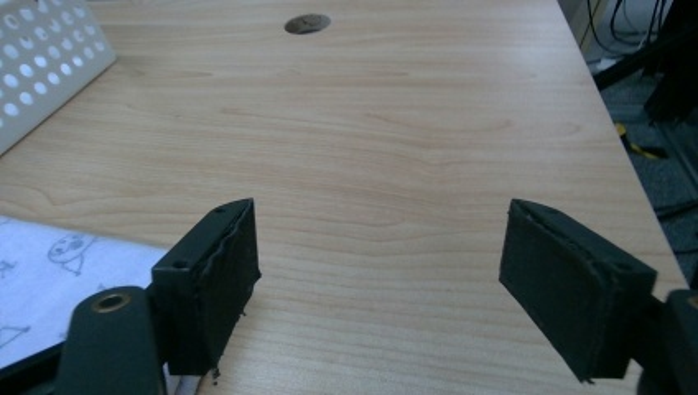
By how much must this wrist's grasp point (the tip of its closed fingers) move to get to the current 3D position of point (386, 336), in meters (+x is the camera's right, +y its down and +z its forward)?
(0.007, 0.053, 0.039)

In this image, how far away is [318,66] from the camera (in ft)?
1.023

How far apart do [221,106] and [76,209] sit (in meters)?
0.123

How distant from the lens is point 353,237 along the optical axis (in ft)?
0.615

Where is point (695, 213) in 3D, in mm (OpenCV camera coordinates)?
(927, 43, 951)

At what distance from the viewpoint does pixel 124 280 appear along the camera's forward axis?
0.154 m

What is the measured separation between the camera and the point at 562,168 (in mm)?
205

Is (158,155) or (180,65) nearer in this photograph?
(158,155)

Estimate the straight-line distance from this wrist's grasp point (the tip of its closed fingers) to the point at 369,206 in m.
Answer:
0.088

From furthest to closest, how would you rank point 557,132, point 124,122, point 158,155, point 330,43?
point 330,43, point 124,122, point 158,155, point 557,132

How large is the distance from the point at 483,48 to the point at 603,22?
4.233 ft

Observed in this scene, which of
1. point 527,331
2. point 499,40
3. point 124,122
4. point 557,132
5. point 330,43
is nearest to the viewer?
point 527,331

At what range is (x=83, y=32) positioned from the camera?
31.7cm

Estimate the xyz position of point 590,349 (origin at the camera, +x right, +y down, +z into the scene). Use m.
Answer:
(0.045, 0.029, 0.066)

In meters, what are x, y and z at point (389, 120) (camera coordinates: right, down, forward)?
(0.029, -0.053, 0.250)

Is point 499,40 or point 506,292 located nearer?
point 506,292

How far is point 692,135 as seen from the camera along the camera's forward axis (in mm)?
1101

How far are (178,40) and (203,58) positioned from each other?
0.210 feet

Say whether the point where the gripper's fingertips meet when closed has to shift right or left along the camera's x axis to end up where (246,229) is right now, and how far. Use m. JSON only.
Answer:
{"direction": "left", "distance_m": 0.034}

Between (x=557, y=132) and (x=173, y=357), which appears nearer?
(x=173, y=357)

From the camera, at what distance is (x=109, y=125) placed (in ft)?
0.931

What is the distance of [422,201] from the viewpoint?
0.199 m

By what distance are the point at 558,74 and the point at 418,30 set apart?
0.133 m

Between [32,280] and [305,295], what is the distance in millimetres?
122

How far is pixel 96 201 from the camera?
227 millimetres

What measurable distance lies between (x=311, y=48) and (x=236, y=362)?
0.280m

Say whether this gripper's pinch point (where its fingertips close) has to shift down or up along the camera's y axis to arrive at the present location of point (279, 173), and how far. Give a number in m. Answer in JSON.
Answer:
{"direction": "up", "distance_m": 0.021}
